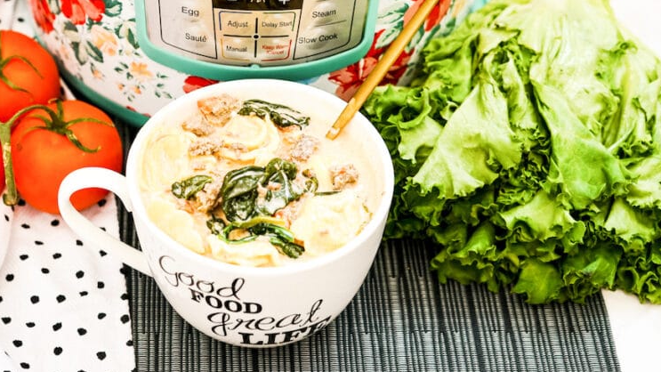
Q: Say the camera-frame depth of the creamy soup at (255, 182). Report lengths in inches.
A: Roughly 26.6 inches.
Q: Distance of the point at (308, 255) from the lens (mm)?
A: Roughly 652 millimeters.
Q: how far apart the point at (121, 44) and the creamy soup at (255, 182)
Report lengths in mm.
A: Roughly 131 millimeters.
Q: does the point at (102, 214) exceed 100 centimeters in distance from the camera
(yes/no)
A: No.
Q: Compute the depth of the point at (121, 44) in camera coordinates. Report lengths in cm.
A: Roughly 75.4 centimeters.
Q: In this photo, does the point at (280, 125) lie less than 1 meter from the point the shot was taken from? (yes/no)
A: Yes.
